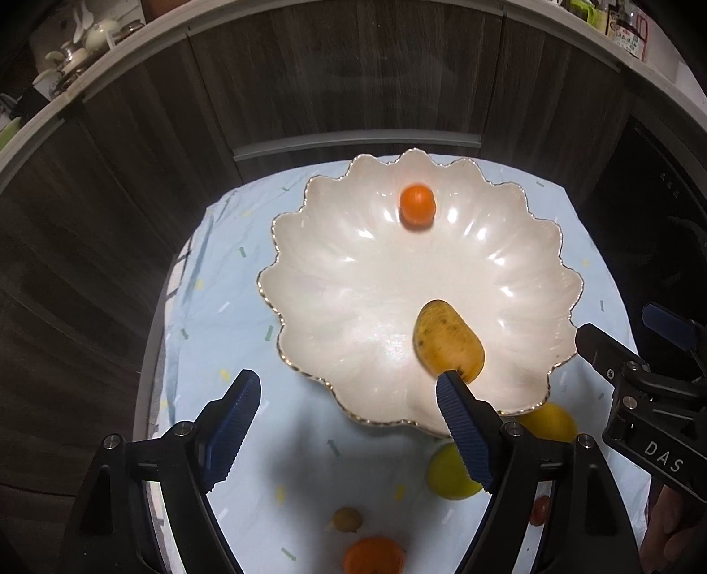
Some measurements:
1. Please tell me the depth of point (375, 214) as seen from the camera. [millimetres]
296 mm or so.
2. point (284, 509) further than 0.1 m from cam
yes
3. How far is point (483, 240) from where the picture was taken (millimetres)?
The camera is 281 mm from point (483, 240).
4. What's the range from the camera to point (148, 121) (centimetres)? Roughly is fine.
Close to 42 cm.
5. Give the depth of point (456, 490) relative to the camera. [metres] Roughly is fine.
It's about 0.14 m away.
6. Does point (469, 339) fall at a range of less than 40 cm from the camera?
yes
